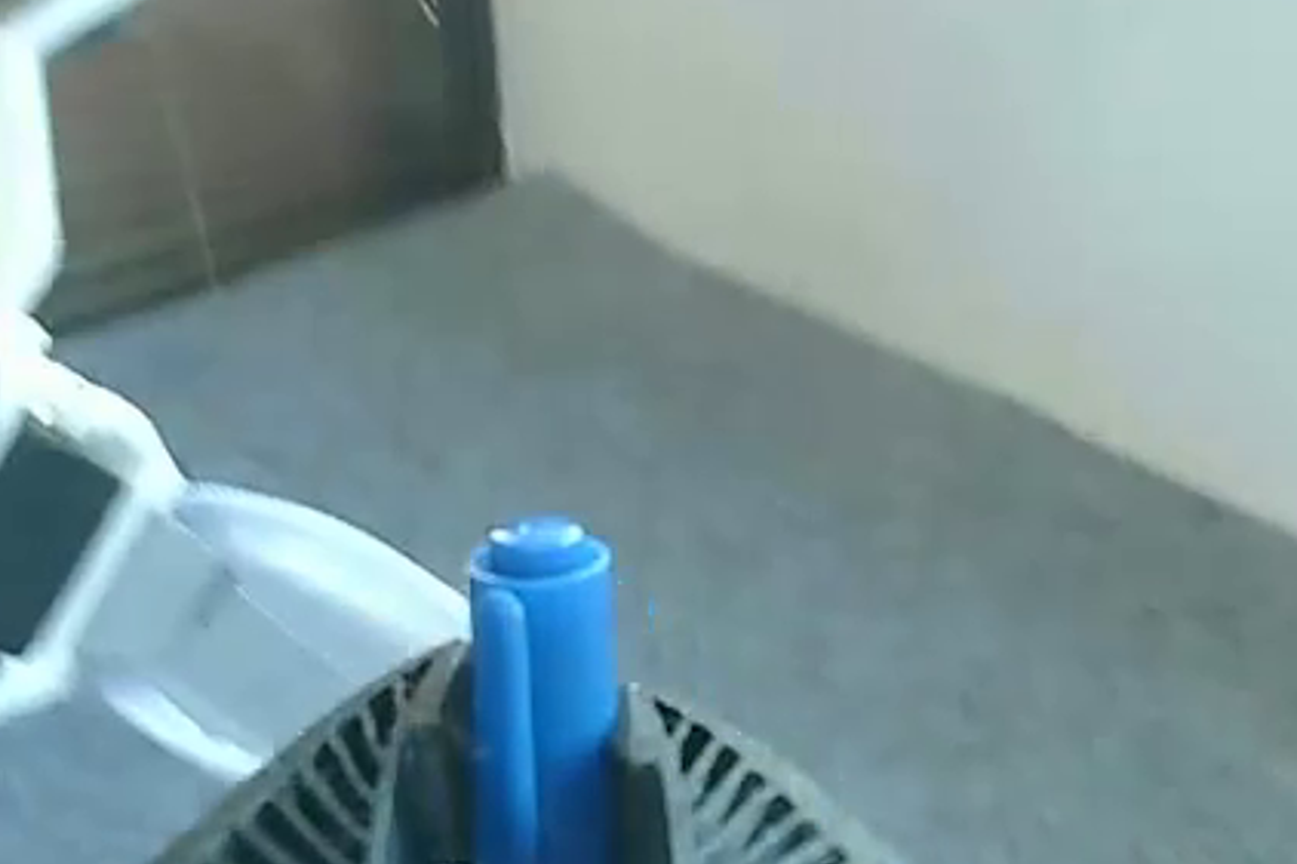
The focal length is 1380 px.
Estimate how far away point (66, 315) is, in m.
0.721
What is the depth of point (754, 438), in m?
0.599
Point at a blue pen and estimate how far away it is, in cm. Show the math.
Pixel: (542, 573)
Edges: (474, 848), (616, 844)
Apparent size = sqrt((616 - 474)^2 + (848 - 844)^2) = 142 px
Real size ≈ 1.3 cm
Depth = focal length * real size / apparent size = 1380 * 1.3 / 142 = 12.6 cm
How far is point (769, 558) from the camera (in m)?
0.532
